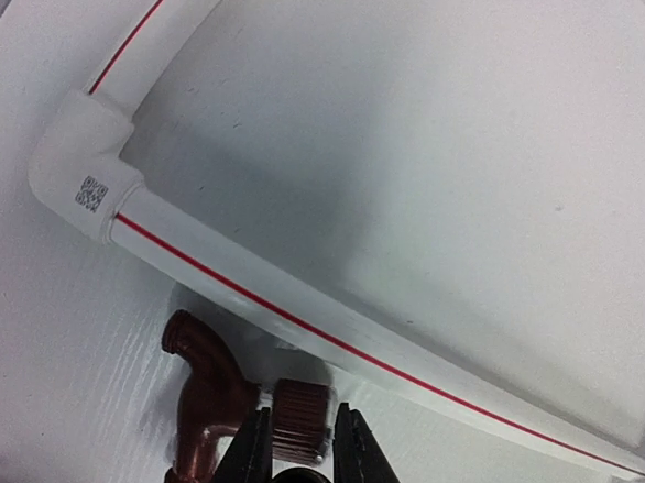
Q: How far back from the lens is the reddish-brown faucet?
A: roughly 14.7cm
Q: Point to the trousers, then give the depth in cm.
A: I can't see the trousers here.
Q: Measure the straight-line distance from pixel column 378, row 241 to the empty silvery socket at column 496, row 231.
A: I don't see the empty silvery socket anywhere in the frame.
